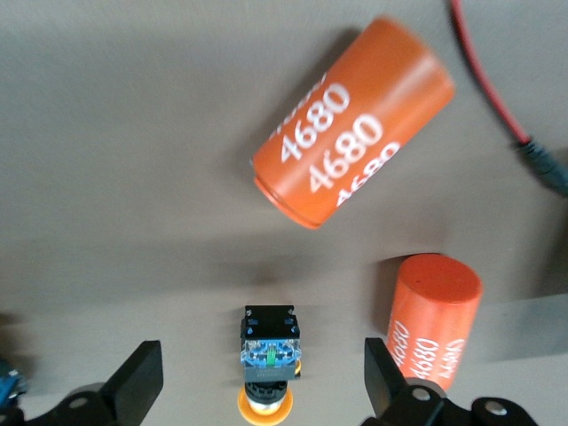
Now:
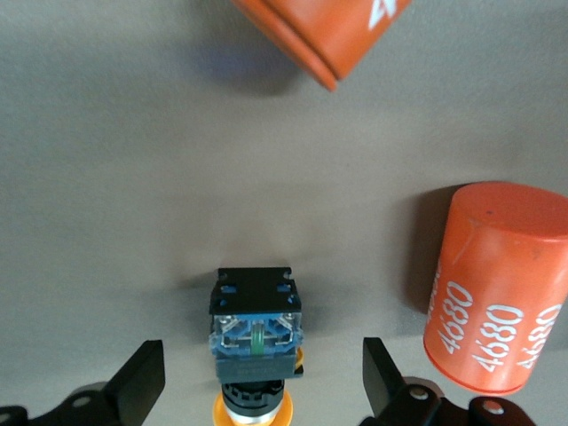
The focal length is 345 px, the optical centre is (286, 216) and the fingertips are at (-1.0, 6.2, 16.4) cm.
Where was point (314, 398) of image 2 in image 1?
[308, 393]
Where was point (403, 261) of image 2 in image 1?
[370, 302]
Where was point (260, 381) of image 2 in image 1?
[272, 381]
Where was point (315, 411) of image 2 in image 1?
[309, 403]
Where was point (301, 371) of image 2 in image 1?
[299, 375]
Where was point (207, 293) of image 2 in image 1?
[238, 322]
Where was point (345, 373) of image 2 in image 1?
[331, 376]
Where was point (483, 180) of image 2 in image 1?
[423, 252]
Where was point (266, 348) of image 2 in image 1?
[277, 360]
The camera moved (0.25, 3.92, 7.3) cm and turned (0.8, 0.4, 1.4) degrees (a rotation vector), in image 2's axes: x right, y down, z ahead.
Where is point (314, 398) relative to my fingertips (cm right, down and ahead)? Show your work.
In image 1: (308, 393)
Lens distortion: small
With the camera's turn undone = (308, 393) rotated by (-0.8, -0.4, -1.4) degrees = (310, 398)
Shift in x = 310 - 314 = -4 px, too small to triangulate
Estimated depth: about 20.3 cm
Right of the camera = (x - centre x) * depth / focal length = (314 - 286) * 20.3 / 345 = 1.6 cm
Down from the camera = (y - centre y) * depth / focal length = (398 - 216) * 20.3 / 345 = 10.7 cm
From the fingertips = (right, down, depth) - fingertips = (1.6, 10.7, 20.3) - (-1.0, 6.2, 16.4) = (2.6, 4.5, 3.9) cm
Between the fingers? no
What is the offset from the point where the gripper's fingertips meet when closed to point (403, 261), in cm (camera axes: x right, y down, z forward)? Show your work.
In image 1: (370, 302)
Lens distortion: small
With the camera's turn undone = (370, 302) rotated by (-0.8, -0.4, -1.4) degrees = (370, 305)
Shift in y = 305 - 261 = 44 px
Pixels from centre = 305 - 216 = 89 px
Depth = (focal length * move down - pixels from centre * move ahead) / shift = (345 * 3.92 - 89 * 7.3) / 44 = (1352.4 - 649.7) / 44 = 702.7 / 44 = 16.0 cm
Right of the camera = (x - centre x) * depth / focal length = (403 - 286) * 16.0 / 345 = 5.4 cm
Down from the camera = (y - centre y) * depth / focal length = (261 - 216) * 16.0 / 345 = 2.1 cm
From the fingertips = (right, down, depth) - fingertips = (5.4, 2.1, 16.0) - (-1.0, 6.2, 16.4) = (6.4, -4.1, -0.4) cm
Between the fingers? no
